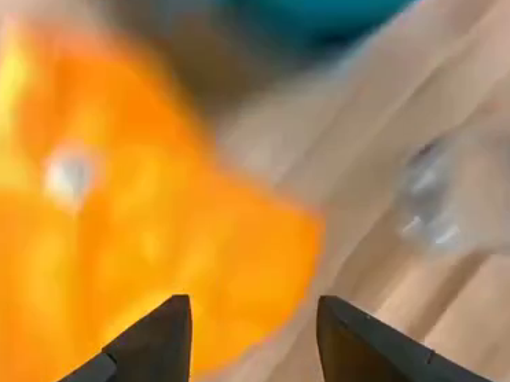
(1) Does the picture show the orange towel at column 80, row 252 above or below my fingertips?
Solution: above
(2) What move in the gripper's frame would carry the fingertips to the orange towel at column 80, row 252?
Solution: left 0.084 meters, down 0.030 meters and forward 0.122 meters
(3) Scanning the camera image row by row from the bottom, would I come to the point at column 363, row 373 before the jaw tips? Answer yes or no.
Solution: yes
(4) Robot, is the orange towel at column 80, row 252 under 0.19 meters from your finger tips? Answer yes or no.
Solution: yes
